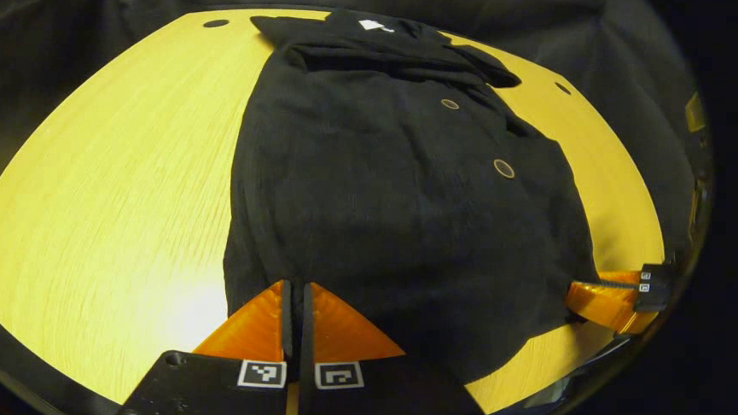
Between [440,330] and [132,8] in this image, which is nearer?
[440,330]

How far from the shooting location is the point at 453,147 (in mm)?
212

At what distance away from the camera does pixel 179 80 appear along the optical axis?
0.204 meters

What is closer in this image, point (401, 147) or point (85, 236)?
point (85, 236)

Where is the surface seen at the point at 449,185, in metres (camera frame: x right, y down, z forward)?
(0.057, -0.016, 0.185)

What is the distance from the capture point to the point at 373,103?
8.93 inches

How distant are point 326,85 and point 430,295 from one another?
214 mm

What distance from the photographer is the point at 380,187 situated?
0.175 m

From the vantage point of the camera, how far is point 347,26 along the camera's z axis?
1.114ft

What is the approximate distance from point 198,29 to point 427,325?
0.549m

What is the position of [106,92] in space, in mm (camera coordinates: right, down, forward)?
(-288, -142, 167)

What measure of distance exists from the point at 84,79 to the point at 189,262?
2.337 ft

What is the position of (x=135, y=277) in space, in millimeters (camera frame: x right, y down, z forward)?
(-125, 51, 105)

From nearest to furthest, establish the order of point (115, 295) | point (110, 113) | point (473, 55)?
point (115, 295), point (110, 113), point (473, 55)

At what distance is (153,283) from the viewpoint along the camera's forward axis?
0.354 ft

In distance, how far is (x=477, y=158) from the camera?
210 mm

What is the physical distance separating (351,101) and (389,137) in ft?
0.178

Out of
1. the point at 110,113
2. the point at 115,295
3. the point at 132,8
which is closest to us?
the point at 115,295

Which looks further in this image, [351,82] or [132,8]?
[132,8]

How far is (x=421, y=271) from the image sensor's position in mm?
148

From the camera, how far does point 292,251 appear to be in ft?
0.459

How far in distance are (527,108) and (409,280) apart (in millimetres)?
353

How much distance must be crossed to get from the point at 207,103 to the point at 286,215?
5.96 inches
